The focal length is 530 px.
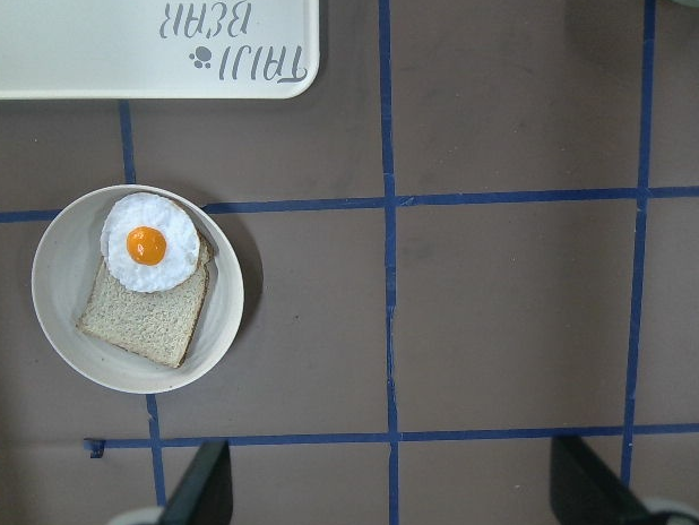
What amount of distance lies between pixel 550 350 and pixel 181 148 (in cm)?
40.9

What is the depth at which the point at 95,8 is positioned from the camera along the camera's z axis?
0.47m

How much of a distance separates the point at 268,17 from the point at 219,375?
0.35m

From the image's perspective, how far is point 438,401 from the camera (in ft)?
1.75

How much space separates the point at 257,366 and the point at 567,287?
1.035ft

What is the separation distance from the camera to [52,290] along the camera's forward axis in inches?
19.80

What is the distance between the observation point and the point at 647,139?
49.0cm

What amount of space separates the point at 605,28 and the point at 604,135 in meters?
0.10

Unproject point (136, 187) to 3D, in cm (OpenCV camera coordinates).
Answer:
(-19.3, -6.8, 47.5)

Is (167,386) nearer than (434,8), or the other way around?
(434,8)

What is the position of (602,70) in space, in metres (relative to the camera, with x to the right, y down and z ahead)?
(0.232, -0.176, 0.481)

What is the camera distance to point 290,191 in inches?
19.77

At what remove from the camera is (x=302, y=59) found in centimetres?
48.0

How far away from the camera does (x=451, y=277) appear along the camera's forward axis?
51.3 cm

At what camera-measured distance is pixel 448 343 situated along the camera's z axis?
52.4 cm

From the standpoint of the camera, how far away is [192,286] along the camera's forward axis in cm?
50.1

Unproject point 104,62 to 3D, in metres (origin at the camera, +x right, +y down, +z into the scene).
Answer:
(-0.225, -0.184, 0.481)

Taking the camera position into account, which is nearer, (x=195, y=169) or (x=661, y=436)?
(x=195, y=169)

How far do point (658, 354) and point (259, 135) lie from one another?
1.465 ft

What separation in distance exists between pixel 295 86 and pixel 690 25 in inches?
14.31

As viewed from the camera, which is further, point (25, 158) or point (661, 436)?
point (661, 436)
